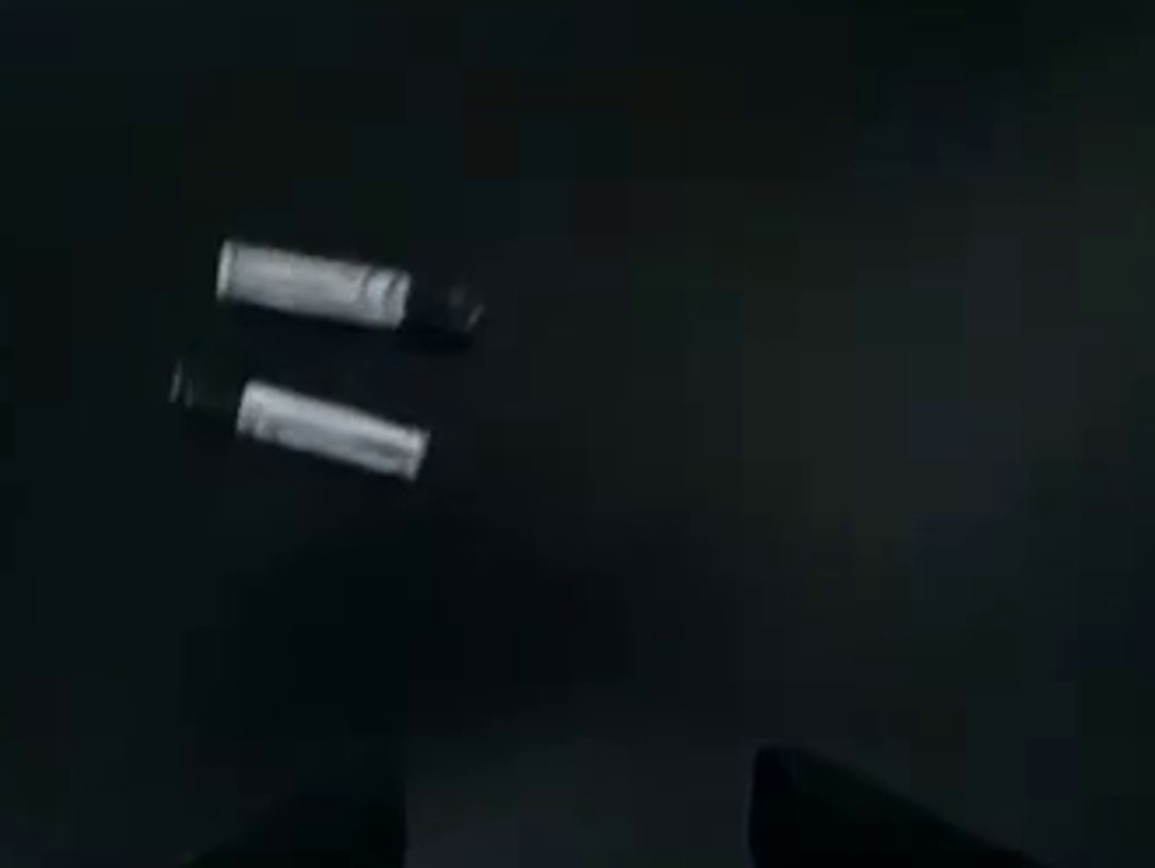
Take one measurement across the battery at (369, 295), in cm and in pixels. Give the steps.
Real size ≈ 4.4 cm
Endpoints: (217, 269), (479, 315)
Size in the image = sqrt((479 - 217)^2 + (315 - 269)^2) = 266 px
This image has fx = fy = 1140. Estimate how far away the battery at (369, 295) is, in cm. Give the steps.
Distance from the camera = focal length * real size / size in the image = 1140 * 4.4 / 266 = 18.9 cm
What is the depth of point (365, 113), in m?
0.191
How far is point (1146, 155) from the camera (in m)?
0.195
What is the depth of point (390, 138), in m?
0.191
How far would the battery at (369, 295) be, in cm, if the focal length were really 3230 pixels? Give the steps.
Distance from the camera = focal length * real size / size in the image = 3230 * 4.4 / 266 = 53.4 cm
